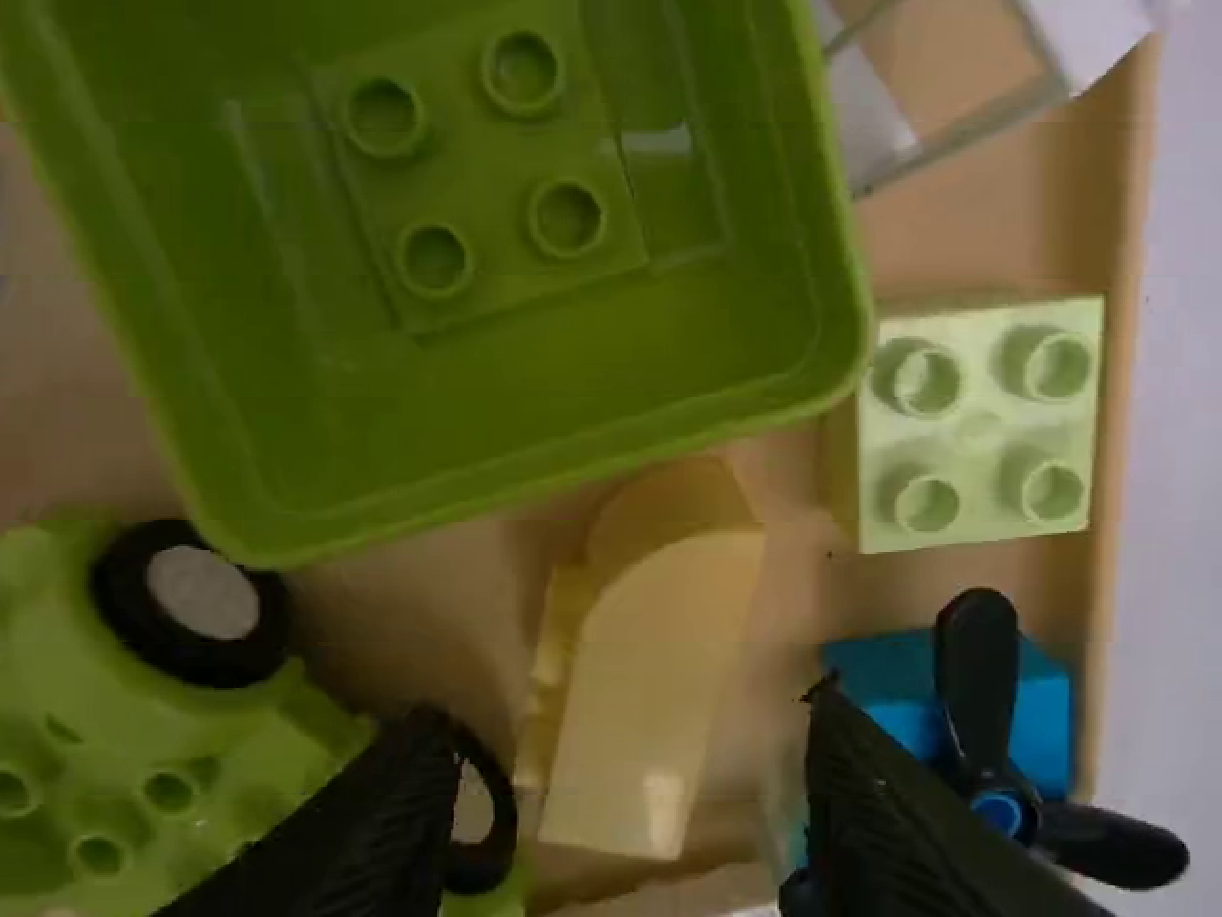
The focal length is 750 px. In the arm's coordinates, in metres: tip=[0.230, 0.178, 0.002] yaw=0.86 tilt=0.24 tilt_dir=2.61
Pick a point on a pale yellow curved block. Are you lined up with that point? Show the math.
Pale yellow curved block: at (653, 690)
Spot straight below the gripper: (631, 736)
Error right in the picture: about 0.003 m
Error up in the picture: about 0.007 m
Picture right, in the arm's axes = (cos(yaw), sin(yaw)) = (cos(0.86), sin(0.86)) = (0.652, 0.758)
Picture up, in the arm's axes = (-sin(yaw), cos(yaw)) = (-0.758, 0.652)
Move = error right * picture right + error up * picture up = 0.003 * (0.652, 0.758) + 0.007 * (-0.758, 0.652) = (-0.003, 0.007) m
Goal = tip + move = (0.230, 0.178) + (-0.003, 0.007) = (0.227, 0.185) m
Distance to move = sqrt((-0.003)^2 + 0.007^2) = 0.008 m
Lined up (within 0.02 m)? 0.008 < 0.02, so yes
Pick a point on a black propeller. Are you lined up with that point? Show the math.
Black propeller: at (982, 726)
Spot straight below the gripper: (631, 736)
Error right in the picture: about 0.049 m
Error up in the picture: about -0.004 m
Picture right, in the arm's axes = (cos(yaw), sin(yaw)) = (cos(0.86), sin(0.86)) = (0.652, 0.758)
Picture up, in the arm's axes = (-sin(yaw), cos(yaw)) = (-0.758, 0.652)
Move = error right * picture right + error up * picture up = 0.049 * (0.652, 0.758) + (-0.004) * (-0.758, 0.652) = (0.035, 0.035) m
Goal = tip + move = (0.230, 0.178) + (0.035, 0.035) = (0.265, 0.213) m
Distance to move = sqrt(0.035^2 + 0.035^2) = 0.049 m
Lined up (within 0.02 m)? 0.049 >= 0.02, so no
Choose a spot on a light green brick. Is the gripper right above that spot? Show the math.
Light green brick: at (982, 421)
Spot straight below the gripper: (631, 736)
Error right in the picture: about 0.045 m
Error up in the picture: about 0.038 m
Picture right, in the arm's axes = (cos(yaw), sin(yaw)) = (cos(0.86), sin(0.86)) = (0.652, 0.758)
Picture up, in the arm's axes = (-sin(yaw), cos(yaw)) = (-0.758, 0.652)
Move = error right * picture right + error up * picture up = 0.045 * (0.652, 0.758) + 0.038 * (-0.758, 0.652) = (0.001, 0.059) m
Goal = tip + move = (0.230, 0.178) + (0.001, 0.059) = (0.231, 0.237) m
Distance to move = sqrt(0.001^2 + 0.059^2) = 0.059 m
Lined up (within 0.02 m)? 0.059 >= 0.02, so no
